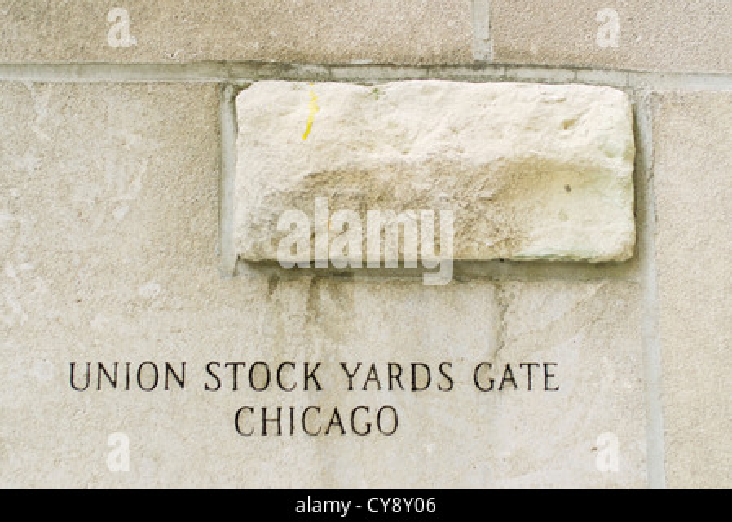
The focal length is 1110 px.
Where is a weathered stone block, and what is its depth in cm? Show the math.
Pixel: (437, 168)
Opposite edges: (238, 165), (630, 172)
Span in pixels = sqrt((630 - 238)^2 + (172 - 165)^2) = 392 px
Physical span ≈ 29.5 cm
Depth = focal length * physical span / span in pixels = 1110 * 29.5 / 392 = 83.5 cm
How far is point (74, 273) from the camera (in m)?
0.84
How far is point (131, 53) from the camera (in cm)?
85.7
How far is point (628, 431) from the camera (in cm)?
84.2
